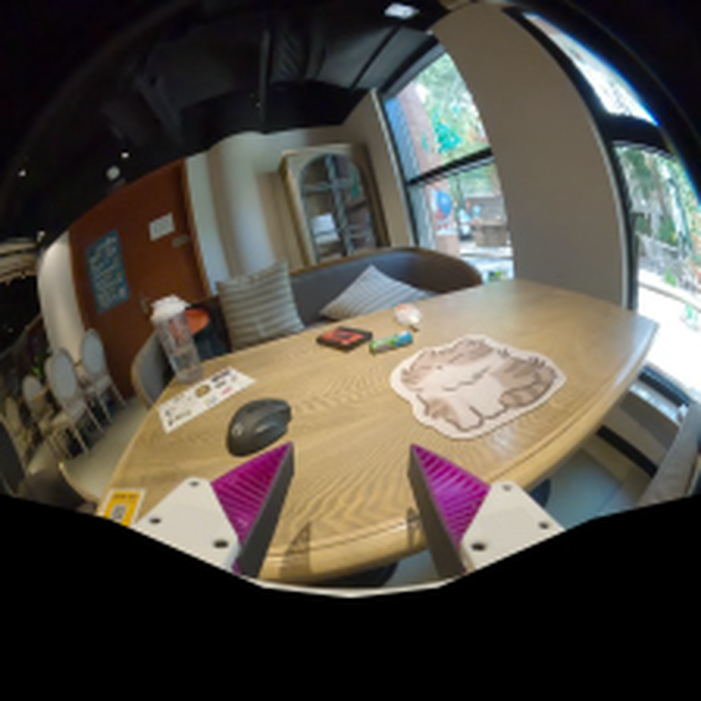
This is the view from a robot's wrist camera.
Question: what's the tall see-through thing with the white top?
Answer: It's a clear drink bottle or tumbler with a white lid.

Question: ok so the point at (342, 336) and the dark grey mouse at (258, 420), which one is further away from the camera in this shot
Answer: The point at (342, 336).

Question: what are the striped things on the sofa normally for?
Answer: Leaning on for comfort

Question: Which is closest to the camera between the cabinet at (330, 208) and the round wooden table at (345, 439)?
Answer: The round wooden table.

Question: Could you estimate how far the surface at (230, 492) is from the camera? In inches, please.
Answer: 3.7 inches.

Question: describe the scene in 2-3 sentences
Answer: A two-fingered gripper with purple ribbed pads is over a light wooden table in what looks like a cafe or lounge. On the table are a black computer mouse, a clear bottle, a cat-shaped mat, a printed sheet and a few small items. Behind it are a sofa with striped cushions, a glass-fronted cabinet, a brown door and big windows.

